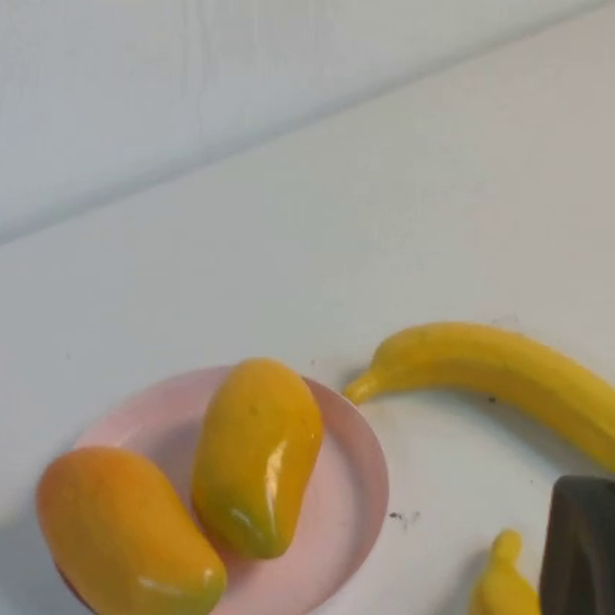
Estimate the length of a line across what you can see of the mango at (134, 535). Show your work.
Actual size ~ 6.5 cm
Edge pixels: (66, 582), (181, 504)
Size in the image = sqrt((181 - 66)**2 + (582 - 504)**2) = 139 px
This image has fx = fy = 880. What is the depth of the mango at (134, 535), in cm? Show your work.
Depth = focal length * actual size / size in the image = 880 * 6.5 / 139 = 41.2 cm
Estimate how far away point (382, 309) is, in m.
0.572
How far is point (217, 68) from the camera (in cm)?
71.9
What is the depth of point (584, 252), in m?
0.580
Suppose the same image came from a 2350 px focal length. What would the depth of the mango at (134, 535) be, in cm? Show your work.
Depth = focal length * actual size / size in the image = 2350 * 6.5 / 139 = 109.9 cm
